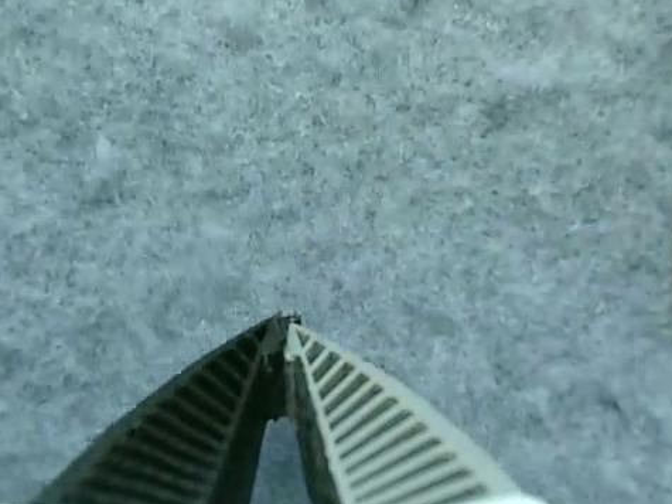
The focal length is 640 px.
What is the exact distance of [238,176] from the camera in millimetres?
139

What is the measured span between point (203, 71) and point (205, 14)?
0.52 inches

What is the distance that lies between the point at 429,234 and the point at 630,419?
0.181 ft

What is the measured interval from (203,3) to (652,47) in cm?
9.9

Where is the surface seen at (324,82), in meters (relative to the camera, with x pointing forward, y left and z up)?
(0.141, 0.003, 0.037)

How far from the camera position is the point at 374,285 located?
13.7cm

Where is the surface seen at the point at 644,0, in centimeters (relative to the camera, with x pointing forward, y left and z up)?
(14.0, -6.7, 5.5)

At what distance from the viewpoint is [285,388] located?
122 millimetres

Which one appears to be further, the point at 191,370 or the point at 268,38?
the point at 268,38

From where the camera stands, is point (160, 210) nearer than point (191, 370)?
No

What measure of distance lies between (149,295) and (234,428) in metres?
0.05

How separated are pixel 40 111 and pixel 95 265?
37mm

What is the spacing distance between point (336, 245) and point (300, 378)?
0.112 ft

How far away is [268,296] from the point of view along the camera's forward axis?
13.7cm

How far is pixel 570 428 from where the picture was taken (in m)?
0.13

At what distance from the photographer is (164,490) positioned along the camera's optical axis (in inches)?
3.34

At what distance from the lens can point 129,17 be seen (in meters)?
0.14

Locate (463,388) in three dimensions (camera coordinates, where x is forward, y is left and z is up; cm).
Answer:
(13.5, -2.6, -2.8)

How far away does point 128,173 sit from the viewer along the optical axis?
140 mm

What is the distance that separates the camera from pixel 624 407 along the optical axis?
134mm
